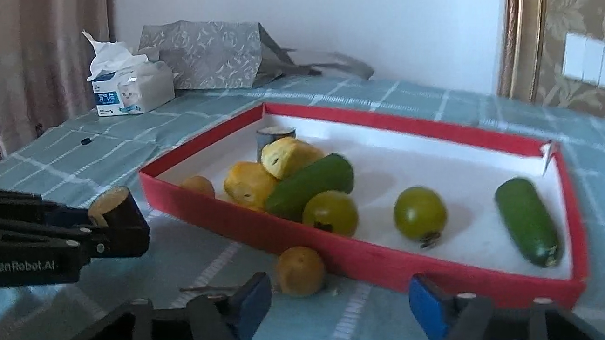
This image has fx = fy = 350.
The range from the camera to the small orange fruit is 0.17 m.
The span of the small orange fruit from edge to edge is 0.03 m.
